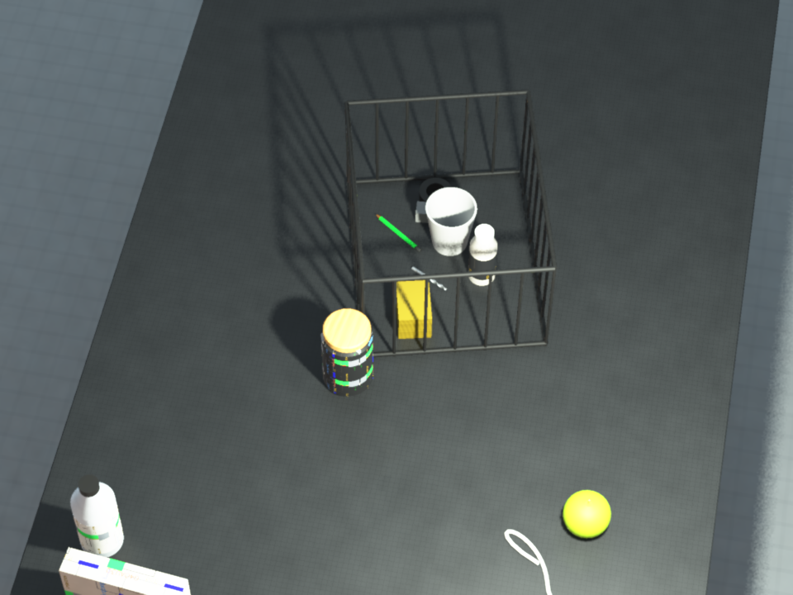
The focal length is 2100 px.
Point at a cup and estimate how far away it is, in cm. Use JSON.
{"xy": [450, 219], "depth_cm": 344.7}
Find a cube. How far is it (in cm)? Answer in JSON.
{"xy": [421, 212], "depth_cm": 345.2}
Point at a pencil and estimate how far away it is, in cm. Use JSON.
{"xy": [399, 233], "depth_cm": 345.1}
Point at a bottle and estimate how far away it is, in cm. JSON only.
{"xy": [482, 254], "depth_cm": 333.1}
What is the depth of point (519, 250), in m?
3.441
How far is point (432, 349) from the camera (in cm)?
332.2
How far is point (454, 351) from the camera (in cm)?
332.6
